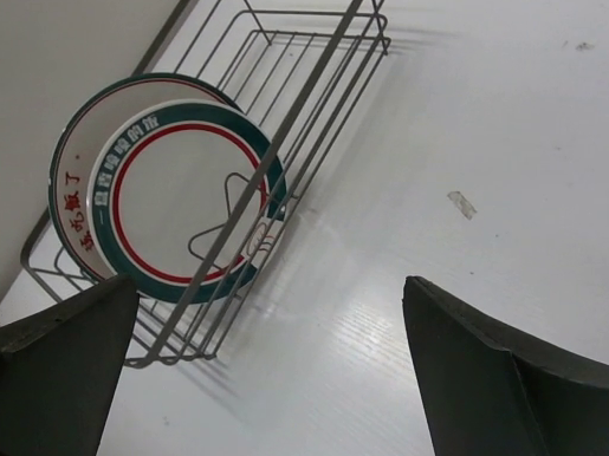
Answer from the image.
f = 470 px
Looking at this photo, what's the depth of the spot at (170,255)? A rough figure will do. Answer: Approx. 41 cm
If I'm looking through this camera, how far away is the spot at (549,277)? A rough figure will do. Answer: Approx. 34 cm
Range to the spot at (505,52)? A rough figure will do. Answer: Approx. 43 cm
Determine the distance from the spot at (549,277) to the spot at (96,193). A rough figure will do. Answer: Approx. 35 cm
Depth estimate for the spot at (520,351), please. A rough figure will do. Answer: Approx. 9 cm
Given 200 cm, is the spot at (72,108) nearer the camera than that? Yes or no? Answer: Yes
